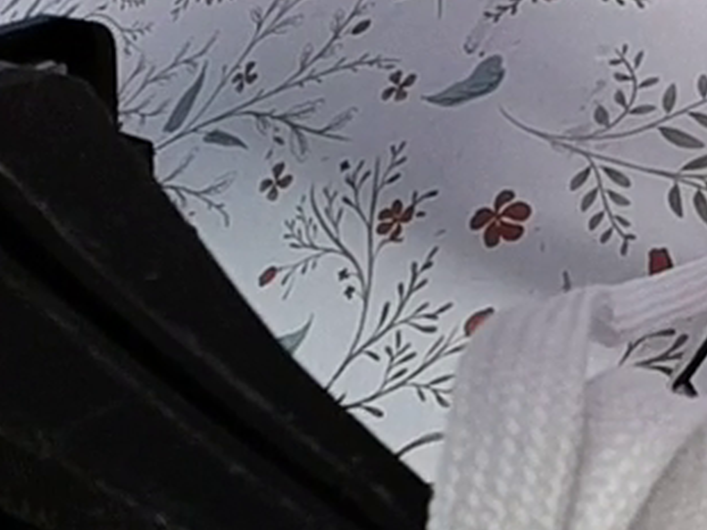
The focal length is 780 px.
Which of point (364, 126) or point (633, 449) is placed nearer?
point (633, 449)

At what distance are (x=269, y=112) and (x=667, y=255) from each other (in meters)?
0.164

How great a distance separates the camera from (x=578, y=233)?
190mm

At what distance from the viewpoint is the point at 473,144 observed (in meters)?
0.222

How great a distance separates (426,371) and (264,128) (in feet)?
0.410

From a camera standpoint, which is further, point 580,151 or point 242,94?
point 242,94

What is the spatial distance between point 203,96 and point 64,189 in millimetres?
261

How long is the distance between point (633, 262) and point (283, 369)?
0.440 ft

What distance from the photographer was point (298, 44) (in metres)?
0.292

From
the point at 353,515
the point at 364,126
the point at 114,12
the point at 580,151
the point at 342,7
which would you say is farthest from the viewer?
the point at 114,12

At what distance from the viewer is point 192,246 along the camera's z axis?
0.238 ft

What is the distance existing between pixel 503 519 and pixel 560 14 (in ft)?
0.635

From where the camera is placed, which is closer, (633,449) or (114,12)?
(633,449)

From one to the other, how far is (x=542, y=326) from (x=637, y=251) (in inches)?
4.66

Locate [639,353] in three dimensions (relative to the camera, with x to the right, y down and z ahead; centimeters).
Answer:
(5.9, 1.8, 15.3)

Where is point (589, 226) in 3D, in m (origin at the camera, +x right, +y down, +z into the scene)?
(0.059, -0.010, 0.189)

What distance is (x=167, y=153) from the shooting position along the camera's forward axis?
0.322 metres

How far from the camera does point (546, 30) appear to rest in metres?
0.221

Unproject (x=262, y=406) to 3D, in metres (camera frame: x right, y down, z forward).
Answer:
(-0.007, 0.011, 0.063)

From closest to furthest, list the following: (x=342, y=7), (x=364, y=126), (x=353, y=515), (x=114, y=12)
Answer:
(x=353, y=515), (x=364, y=126), (x=342, y=7), (x=114, y=12)

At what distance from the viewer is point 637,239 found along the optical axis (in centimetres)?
18.0

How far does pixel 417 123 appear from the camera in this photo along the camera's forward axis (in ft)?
0.782

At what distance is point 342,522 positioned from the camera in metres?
0.060
